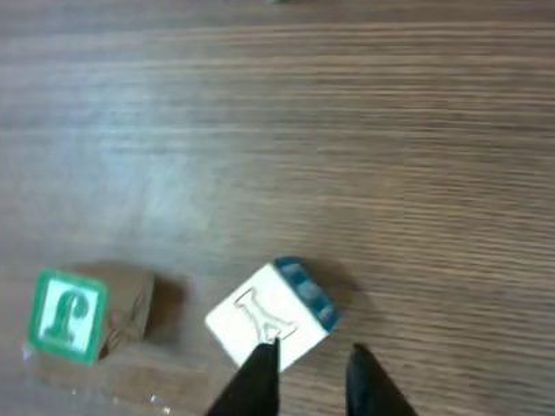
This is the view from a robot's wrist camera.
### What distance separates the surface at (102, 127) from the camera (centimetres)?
About 19.7 centimetres from the camera.

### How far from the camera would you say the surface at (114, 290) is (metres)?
About 0.166 metres.

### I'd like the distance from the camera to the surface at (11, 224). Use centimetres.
I'd say 21.0 centimetres.

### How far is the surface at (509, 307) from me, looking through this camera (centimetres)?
The camera is 14.8 centimetres from the surface at (509, 307).

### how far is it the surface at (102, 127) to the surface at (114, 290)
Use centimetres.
The distance is about 7.4 centimetres.

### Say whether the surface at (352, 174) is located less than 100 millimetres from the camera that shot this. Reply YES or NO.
NO.

